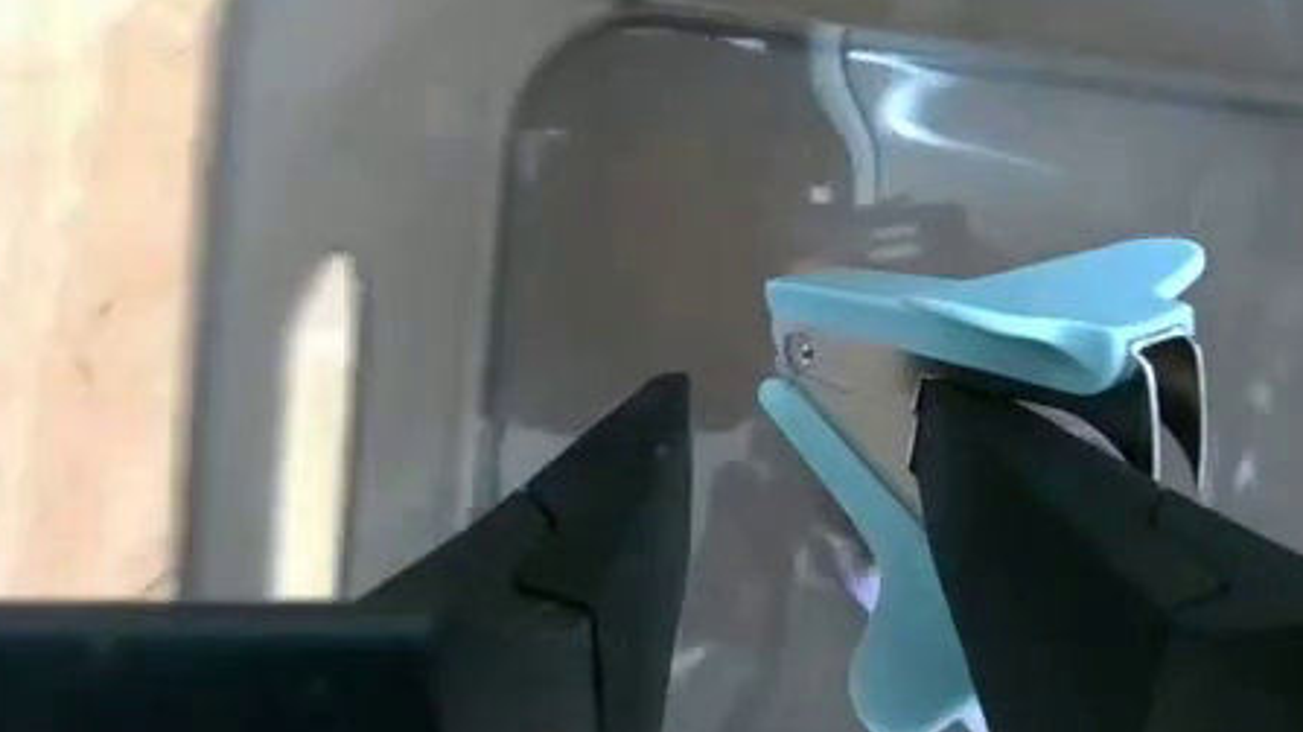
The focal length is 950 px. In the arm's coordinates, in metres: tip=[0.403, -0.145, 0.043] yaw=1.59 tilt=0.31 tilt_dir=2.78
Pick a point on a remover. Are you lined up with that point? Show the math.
Remover: at (983, 345)
Where the gripper would land: (787, 392)
Offset right in the picture ≈ 0.016 m
Offset up in the picture ≈ 0.009 m
Picture right, in the arm's axes = (cos(yaw), sin(yaw)) = (cos(1.59), sin(1.59)) = (-0.019, 1.000)
Picture up, in the arm's axes = (-sin(yaw), cos(yaw)) = (-1.000, -0.019)
Move = offset right * picture right + offset up * picture up = 0.016 * (-0.019, 1.000) + 0.009 * (-1.000, -0.019) = (-0.009, 0.016) m
New position = tip + move = (0.403, -0.145) + (-0.009, 0.016) = (0.394, -0.129) m
Length of the move = sqrt((-0.009)^2 + 0.016^2) = 0.018 m
Lined up (within 0.02 m)? 0.018 < 0.02, so yes
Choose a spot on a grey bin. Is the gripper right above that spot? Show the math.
Grey bin: at (357, 94)
Where the gripper would land: (787, 392)
Offset right in the picture ≈ -0.058 m
Offset up in the picture ≈ 0.038 m
Picture right, in the arm's axes = (cos(yaw), sin(yaw)) = (cos(1.59), sin(1.59)) = (-0.019, 1.000)
Picture up, in the arm's axes = (-sin(yaw), cos(yaw)) = (-1.000, -0.019)
Move = offset right * picture right + offset up * picture up = -0.058 * (-0.019, 1.000) + 0.038 * (-1.000, -0.019) = (-0.037, -0.059) m
New position = tip + move = (0.403, -0.145) + (-0.037, -0.059) = (0.366, -0.204) m
Length of the move = sqrt((-0.037)^2 + (-0.059)^2) = 0.070 m
Lined up (within 0.02 m)? 0.070 >= 0.02, so no
